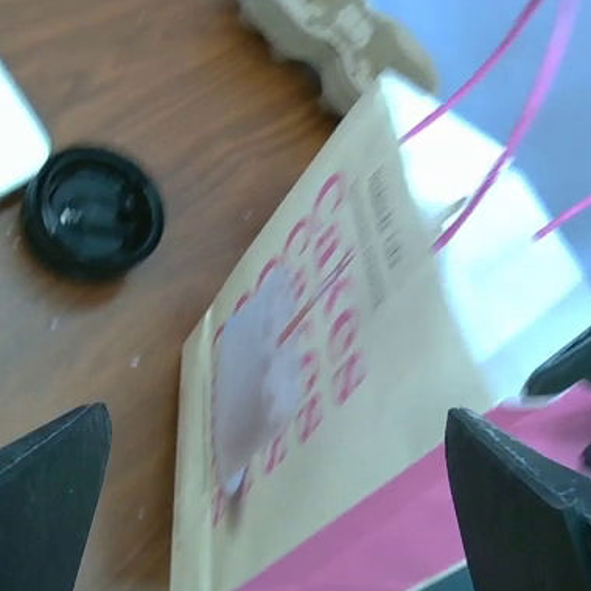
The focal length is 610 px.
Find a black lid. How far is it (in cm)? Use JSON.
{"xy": [92, 210], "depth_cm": 42.1}
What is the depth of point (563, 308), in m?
0.324
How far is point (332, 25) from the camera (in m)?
0.540
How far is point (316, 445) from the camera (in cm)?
26.6
